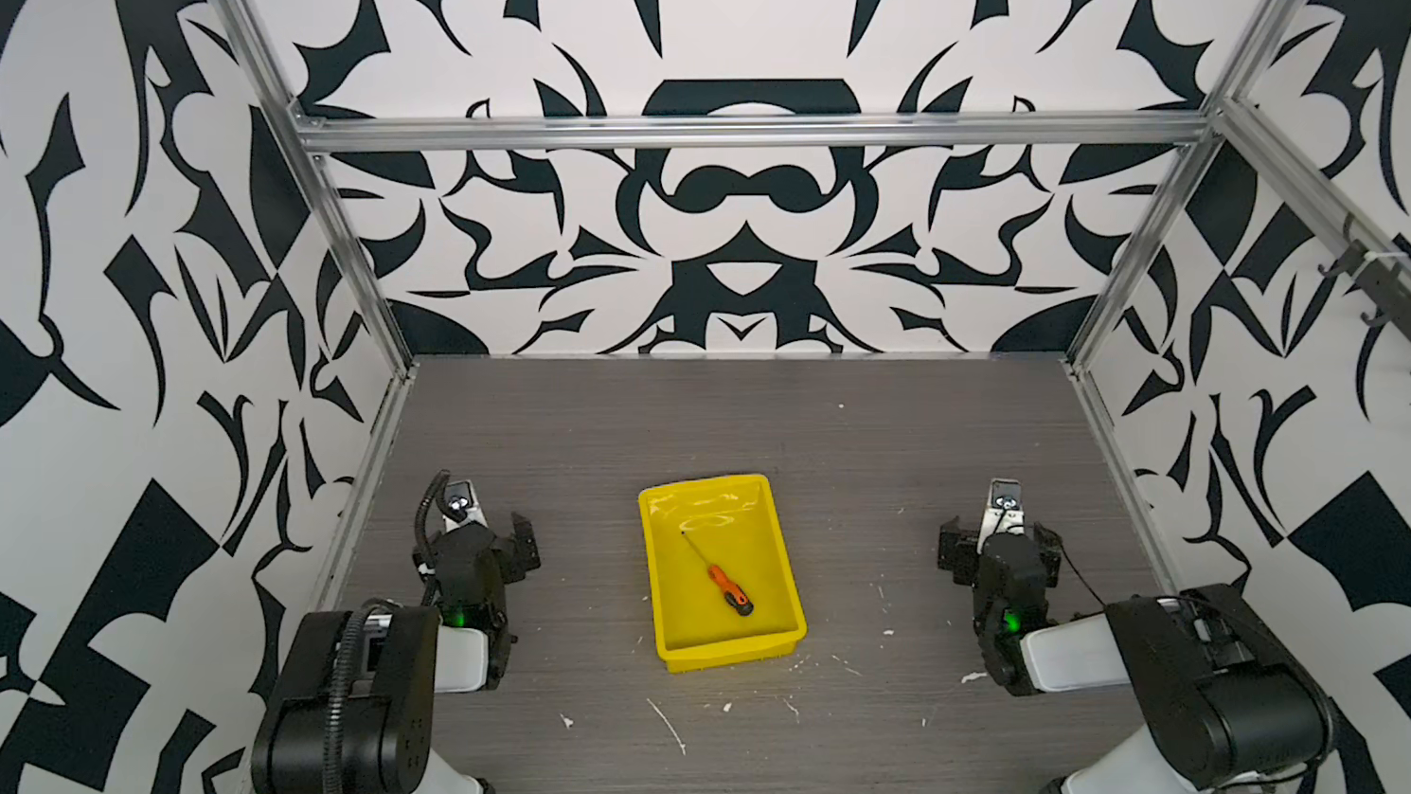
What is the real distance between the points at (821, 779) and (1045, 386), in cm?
78.1
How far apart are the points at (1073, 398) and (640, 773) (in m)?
0.913
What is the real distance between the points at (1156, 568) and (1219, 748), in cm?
66.1
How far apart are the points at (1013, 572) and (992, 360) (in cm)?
62.4
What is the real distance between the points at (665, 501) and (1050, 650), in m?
0.527
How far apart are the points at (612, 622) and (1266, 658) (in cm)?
68.5
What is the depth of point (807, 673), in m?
0.893
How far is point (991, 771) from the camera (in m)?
0.824
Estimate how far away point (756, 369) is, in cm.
124.6
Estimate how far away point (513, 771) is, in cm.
83.0
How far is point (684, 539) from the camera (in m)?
1.010
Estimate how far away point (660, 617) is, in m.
0.858
